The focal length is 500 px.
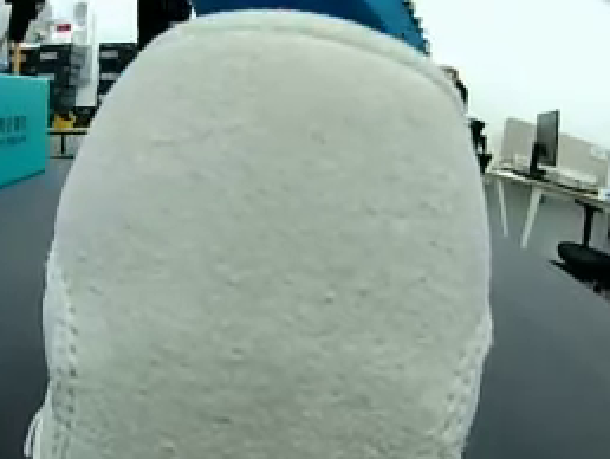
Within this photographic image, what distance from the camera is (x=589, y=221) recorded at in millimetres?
3022

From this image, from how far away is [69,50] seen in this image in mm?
2559

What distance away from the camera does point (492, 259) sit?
1.694ft

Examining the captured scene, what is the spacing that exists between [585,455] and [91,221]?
0.22 meters

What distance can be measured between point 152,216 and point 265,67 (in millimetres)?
24

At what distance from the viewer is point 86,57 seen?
8.860ft

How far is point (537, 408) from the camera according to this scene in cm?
21.9

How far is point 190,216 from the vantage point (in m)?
0.06

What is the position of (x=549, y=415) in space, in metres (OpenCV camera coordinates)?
(0.124, 0.085, 0.213)

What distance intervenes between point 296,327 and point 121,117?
3.5 cm

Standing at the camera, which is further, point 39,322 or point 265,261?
point 39,322

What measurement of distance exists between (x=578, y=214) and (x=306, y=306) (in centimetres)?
393.0

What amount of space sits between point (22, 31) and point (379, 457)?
2834 mm

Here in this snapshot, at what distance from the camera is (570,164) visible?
3469 mm

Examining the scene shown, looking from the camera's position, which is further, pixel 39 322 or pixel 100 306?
pixel 39 322

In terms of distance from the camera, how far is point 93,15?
291.9 cm

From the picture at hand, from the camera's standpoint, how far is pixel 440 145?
0.07m

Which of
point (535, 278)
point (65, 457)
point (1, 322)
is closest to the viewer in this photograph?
point (65, 457)

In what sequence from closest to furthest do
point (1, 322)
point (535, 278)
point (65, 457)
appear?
point (65, 457) → point (1, 322) → point (535, 278)

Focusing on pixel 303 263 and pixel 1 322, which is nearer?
pixel 303 263

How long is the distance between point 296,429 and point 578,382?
0.862 feet

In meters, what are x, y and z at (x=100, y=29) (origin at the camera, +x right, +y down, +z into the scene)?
(-1.288, -1.380, 2.944)

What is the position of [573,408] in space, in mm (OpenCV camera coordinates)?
(144, 85, 222)
